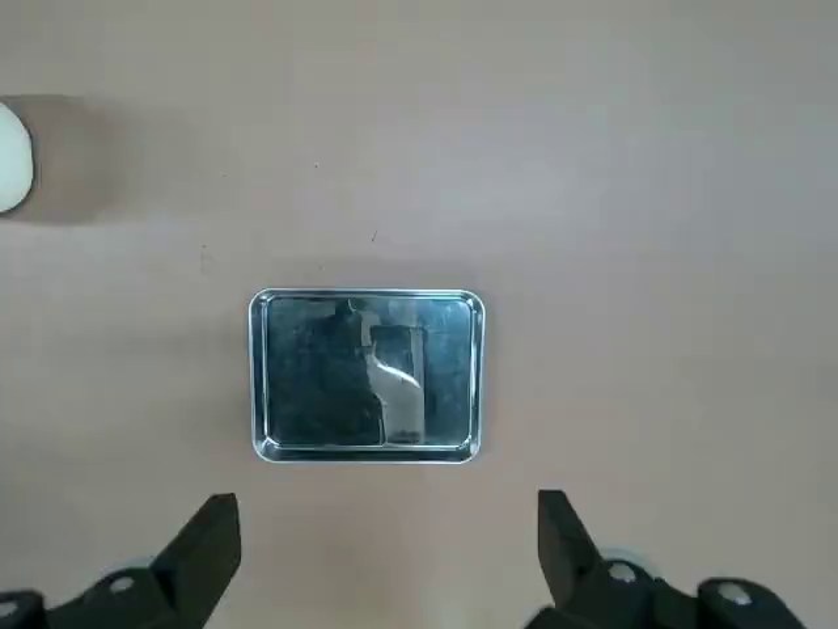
Q1. For the tray at (367, 376), what's the left/right correction for the gripper?
A1. left 2.2 in

Q2. Tell me the along-axis distance from the gripper's tips to the tray at (367, 376).
A2. 16.9 in

